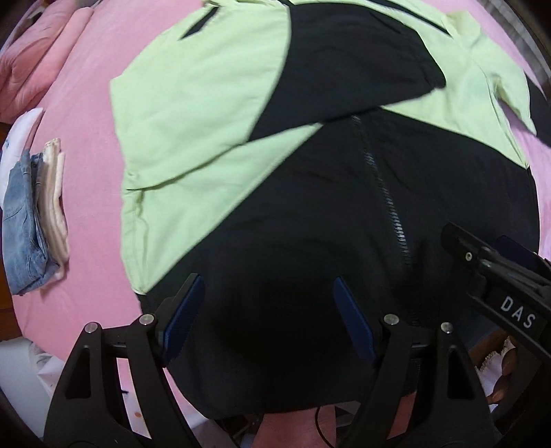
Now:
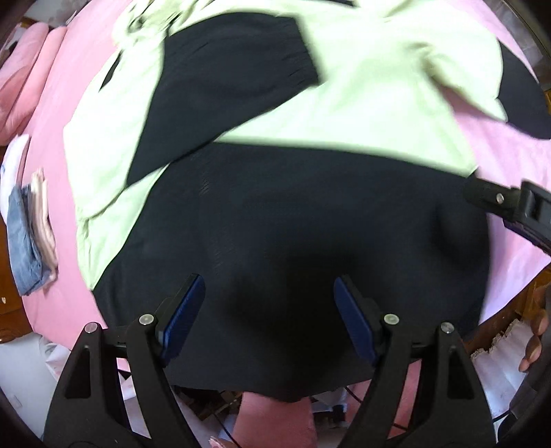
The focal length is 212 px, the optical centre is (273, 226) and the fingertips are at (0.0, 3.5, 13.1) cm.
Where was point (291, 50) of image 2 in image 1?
[421, 55]
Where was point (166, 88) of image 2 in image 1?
[307, 48]
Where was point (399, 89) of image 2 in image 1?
[487, 105]
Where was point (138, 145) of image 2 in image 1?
[275, 92]
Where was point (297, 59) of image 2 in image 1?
[427, 64]
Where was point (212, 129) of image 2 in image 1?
[370, 98]
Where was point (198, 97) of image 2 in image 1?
[351, 67]
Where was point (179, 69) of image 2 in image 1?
[328, 36]
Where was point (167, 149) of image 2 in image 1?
[318, 105]
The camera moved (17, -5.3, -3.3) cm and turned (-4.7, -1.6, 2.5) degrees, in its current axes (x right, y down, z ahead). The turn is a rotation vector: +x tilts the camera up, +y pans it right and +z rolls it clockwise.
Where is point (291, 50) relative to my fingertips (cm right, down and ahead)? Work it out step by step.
In image 1: (421, 55)
Lens distortion: too large to triangulate
Depth by eye ≈ 17.6 cm
Right of the camera ≈ 2.0 cm
Down from the camera ≈ -19.6 cm
Offset = (right, down, depth) − fingertips = (2.0, -19.6, 17.6) − (0.0, 3.5, 13.1) = (2.0, -23.1, 4.5) cm
Between the fingers? no
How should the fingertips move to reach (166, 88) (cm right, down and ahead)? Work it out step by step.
In image 1: (307, 48)
Lens distortion: too large to triangulate
Depth by eye ≈ 20.0 cm
Right of the camera ≈ -13.6 cm
Down from the camera ≈ -17.4 cm
Offset = (right, down, depth) − fingertips = (-13.6, -17.4, 20.0) − (0.0, 3.5, 13.1) = (-13.6, -20.9, 6.9) cm
Between the fingers? no
